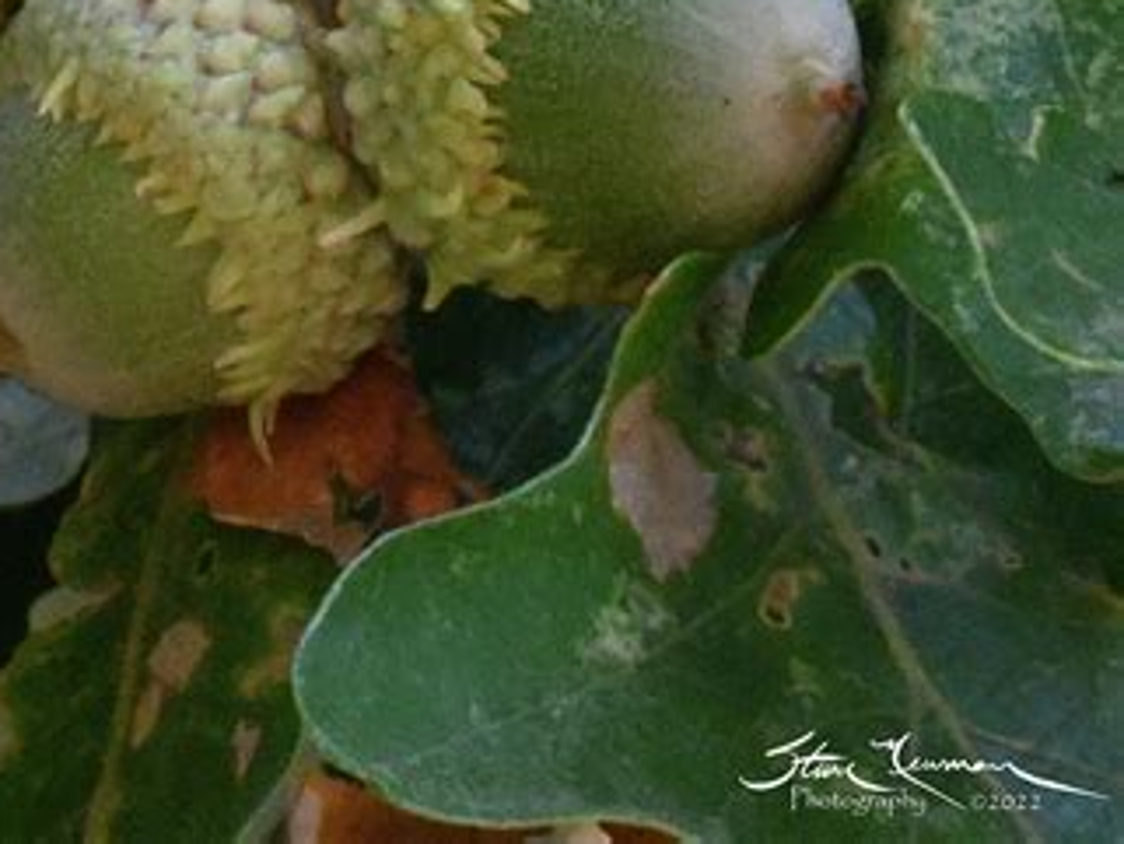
**Is the brown dried leaf at (334, 464) less than 300 mm from the camera?
1: No 2: Yes**
2

**What's the depth to point (856, 145)?
1: 187 mm 2: 352 mm**
1

**I'd like to know the distance between point (397, 225) and the brown dried leaf at (334, 464).**
15 mm

**Determine the distance from point (856, 145) to point (260, 159).
1: 184 mm 2: 24 mm 3: 47 mm 4: 93 mm**
2

